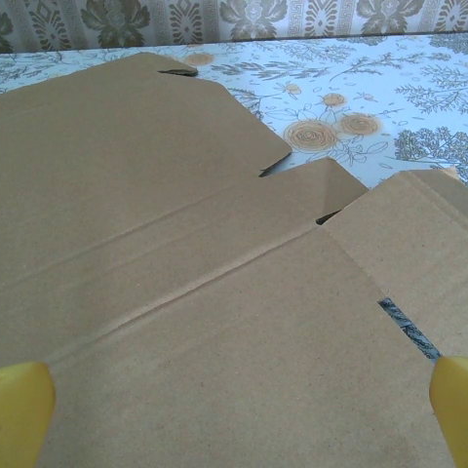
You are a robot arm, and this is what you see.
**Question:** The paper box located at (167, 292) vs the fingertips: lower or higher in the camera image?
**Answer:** higher

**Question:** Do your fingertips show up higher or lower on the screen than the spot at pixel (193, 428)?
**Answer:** higher

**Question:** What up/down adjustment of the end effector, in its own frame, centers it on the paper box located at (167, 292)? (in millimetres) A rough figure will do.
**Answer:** 33 mm down

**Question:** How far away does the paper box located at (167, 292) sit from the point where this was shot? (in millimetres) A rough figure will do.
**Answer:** 185 mm

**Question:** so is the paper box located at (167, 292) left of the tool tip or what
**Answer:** yes

